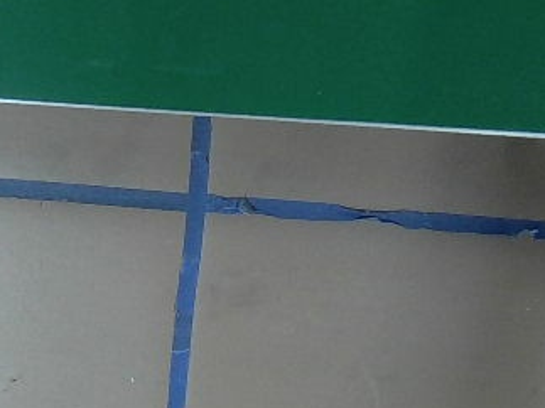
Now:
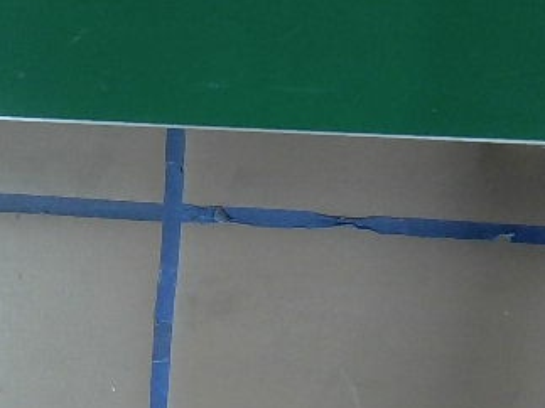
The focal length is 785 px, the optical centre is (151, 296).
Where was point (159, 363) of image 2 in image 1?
[179, 354]
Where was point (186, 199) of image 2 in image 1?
[211, 189]
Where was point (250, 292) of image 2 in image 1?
[272, 284]
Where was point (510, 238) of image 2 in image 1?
[533, 234]
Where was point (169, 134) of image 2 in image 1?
[194, 122]
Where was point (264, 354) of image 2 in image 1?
[284, 347]
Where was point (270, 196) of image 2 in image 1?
[295, 188]
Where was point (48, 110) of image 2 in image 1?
[81, 96]
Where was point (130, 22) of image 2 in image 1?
[167, 8]
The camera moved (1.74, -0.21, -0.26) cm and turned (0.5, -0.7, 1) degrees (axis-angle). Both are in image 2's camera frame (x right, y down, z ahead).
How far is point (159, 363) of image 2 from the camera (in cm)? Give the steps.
In image 1: (179, 354)
Lens distortion: small
With the camera's turn undone = (179, 354) rotated by (-0.5, 0.7, -1) degrees = (190, 360)
Parallax in x = 190 - 159 = 31 px
Pixels from centre = 190 - 151 = 39 px
Depth = (focal length * move right - pixels from centre * move ahead) / parallax = (785 * 1.74 - 39 * (-0.26)) / 31 = (1365.9 - (-10.14)) / 31 = 1376.04 / 31 = 44.4 cm
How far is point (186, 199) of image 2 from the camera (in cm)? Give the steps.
In image 1: (211, 189)
Lens distortion: small
With the camera's turn undone = (211, 189) rotated by (-0.5, 0.7, -1) degrees = (219, 195)
Parallax in x = 219 - 186 = 33 px
Pixels from centre = 219 - 151 = 68 px
Depth = (focal length * move right - pixels from centre * move ahead) / parallax = (785 * 1.74 - 68 * (-0.26)) / 33 = (1365.9 - (-17.68)) / 33 = 1383.58 / 33 = 41.9 cm
